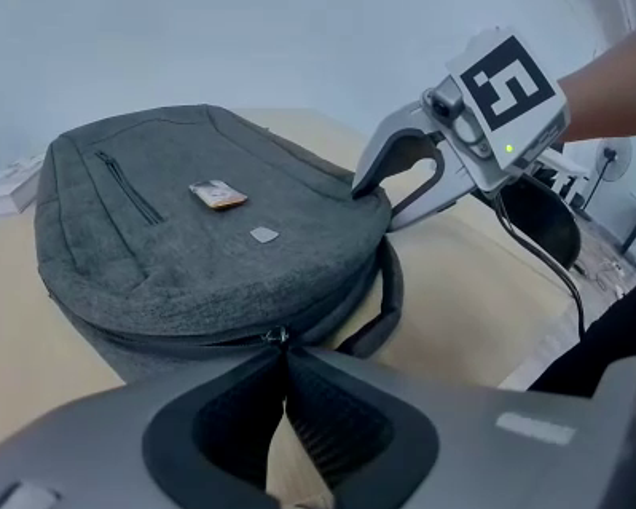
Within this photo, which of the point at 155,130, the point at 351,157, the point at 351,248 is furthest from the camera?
the point at 351,157

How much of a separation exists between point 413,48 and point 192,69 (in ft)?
3.05

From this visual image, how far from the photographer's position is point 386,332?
0.18 meters

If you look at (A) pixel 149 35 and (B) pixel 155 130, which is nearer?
(B) pixel 155 130

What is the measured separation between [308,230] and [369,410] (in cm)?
16.6

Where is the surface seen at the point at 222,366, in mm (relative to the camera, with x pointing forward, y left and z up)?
(81, 34, -42)

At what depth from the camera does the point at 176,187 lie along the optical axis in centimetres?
21.9

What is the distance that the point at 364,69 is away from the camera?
0.84 m

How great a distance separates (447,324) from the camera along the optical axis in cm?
20.5

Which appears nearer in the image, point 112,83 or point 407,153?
point 407,153

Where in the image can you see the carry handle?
(392,297)

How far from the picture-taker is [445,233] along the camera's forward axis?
1.004 feet

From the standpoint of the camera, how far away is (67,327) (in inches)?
4.94

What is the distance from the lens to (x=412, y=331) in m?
0.20

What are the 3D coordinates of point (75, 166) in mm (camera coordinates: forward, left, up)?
(179, 272, 97)

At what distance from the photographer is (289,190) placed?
26.2 centimetres

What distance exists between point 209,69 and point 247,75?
0.14 metres

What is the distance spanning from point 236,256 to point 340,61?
0.99 meters
